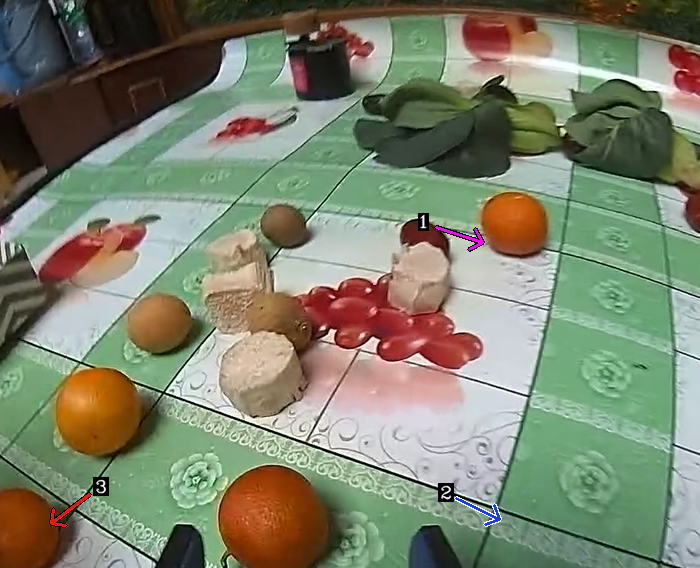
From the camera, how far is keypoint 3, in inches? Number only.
5.3
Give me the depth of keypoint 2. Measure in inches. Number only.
5.4
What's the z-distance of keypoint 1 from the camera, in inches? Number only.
9.9
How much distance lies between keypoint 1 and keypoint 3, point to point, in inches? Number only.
9.0
